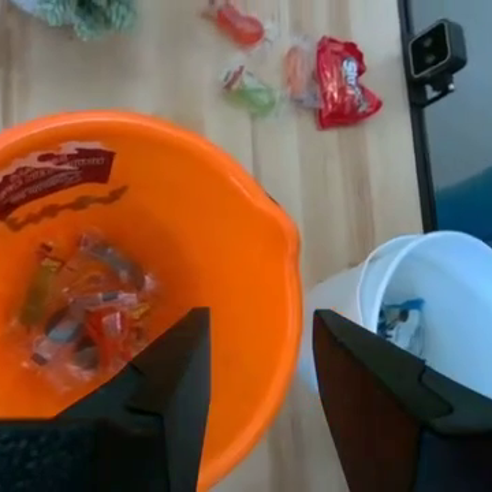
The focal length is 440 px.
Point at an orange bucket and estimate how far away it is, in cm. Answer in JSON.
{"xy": [115, 172], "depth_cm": 23.0}
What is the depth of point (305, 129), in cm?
40.0
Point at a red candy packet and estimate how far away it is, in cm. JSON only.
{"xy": [351, 103], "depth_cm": 40.6}
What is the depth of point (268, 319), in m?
0.221
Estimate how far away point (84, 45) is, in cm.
32.8
